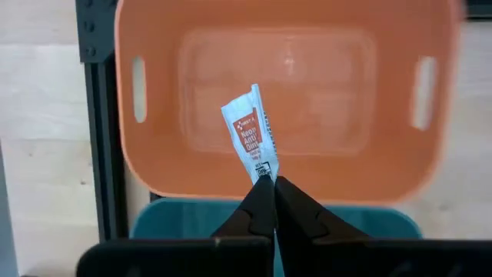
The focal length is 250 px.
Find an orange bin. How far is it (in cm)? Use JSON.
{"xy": [154, 165], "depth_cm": 18.4}
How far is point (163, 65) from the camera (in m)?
0.207
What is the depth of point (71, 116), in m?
0.245
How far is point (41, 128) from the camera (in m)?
0.250
